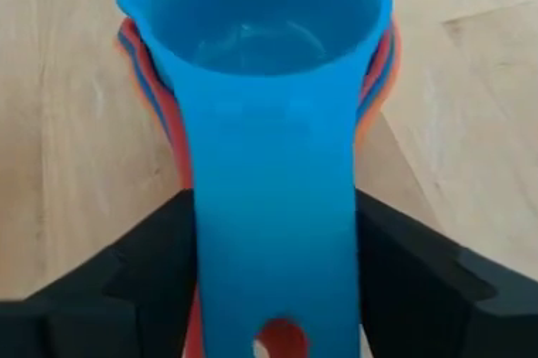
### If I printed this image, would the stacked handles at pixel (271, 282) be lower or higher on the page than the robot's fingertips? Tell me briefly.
The stacked handles at pixel (271, 282) is lower in the image.

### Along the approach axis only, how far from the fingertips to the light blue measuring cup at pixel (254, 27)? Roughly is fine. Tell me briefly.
Around 5 centimeters forward.

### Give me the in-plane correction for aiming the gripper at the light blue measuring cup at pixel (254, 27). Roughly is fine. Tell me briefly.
I'd say 0 centimeters to the left and 4 centimeters up.

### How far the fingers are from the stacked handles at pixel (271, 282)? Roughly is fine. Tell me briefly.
approx 3 centimeters

